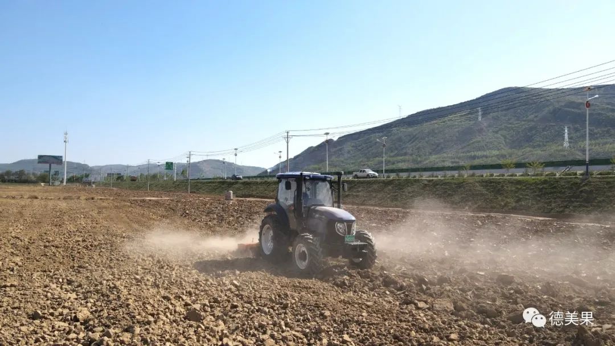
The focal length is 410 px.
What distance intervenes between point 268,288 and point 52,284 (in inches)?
171

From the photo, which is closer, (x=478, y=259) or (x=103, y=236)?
(x=478, y=259)

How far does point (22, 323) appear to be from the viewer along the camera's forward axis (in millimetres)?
6094

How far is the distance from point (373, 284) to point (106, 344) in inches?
225

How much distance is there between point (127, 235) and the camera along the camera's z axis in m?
16.1

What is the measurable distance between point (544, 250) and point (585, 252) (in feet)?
4.65

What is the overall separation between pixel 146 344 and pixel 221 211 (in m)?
21.9

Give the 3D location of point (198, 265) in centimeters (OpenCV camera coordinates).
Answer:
(-299, 253, 1113)

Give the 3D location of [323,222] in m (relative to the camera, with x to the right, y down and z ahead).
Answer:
(0.40, 1.28, 10.44)

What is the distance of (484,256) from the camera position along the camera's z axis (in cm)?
1359

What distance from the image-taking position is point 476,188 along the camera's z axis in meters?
36.8

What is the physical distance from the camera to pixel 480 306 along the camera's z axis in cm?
765

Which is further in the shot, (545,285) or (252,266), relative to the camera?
(252,266)

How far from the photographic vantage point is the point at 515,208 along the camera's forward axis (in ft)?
101

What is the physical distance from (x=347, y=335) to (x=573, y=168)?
191ft

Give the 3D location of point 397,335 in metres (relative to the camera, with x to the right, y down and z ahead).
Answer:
(1.39, 2.52, 6.30)

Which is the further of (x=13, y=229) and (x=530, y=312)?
(x=13, y=229)

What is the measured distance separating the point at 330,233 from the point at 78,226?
1353 cm

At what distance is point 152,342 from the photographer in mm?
5648

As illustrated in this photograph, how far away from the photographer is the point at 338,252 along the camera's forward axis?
10.3 metres

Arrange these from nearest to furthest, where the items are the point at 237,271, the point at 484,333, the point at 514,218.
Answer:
1. the point at 484,333
2. the point at 237,271
3. the point at 514,218

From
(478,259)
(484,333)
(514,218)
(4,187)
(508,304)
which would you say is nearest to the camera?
(484,333)

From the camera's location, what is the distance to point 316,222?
35.0 feet
